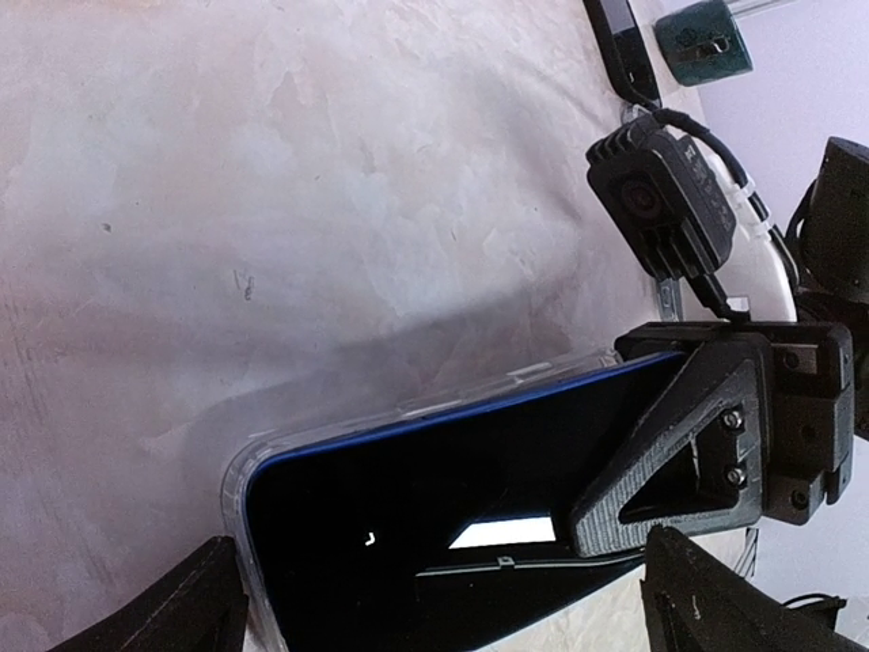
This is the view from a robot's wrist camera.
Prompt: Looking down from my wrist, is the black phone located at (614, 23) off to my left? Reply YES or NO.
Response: NO

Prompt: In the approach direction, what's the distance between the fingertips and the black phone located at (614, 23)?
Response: 11.4 inches

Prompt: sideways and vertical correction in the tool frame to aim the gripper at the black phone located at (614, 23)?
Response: right by 5.1 inches; up by 6.3 inches

